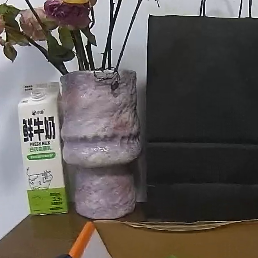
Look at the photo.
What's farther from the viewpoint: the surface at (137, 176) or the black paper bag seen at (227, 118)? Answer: The surface at (137, 176).
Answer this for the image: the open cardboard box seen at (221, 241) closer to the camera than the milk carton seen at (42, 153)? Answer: Yes.
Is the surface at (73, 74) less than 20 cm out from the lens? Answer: No.
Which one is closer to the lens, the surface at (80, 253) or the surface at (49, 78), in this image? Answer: The surface at (80, 253).
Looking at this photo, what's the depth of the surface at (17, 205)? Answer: Approximately 63.3 cm.
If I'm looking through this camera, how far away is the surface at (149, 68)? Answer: Approximately 43.5 cm.
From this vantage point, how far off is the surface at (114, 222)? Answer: Approximately 29.2 cm.
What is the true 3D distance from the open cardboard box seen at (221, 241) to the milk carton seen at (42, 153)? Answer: Approximately 33.9 cm.
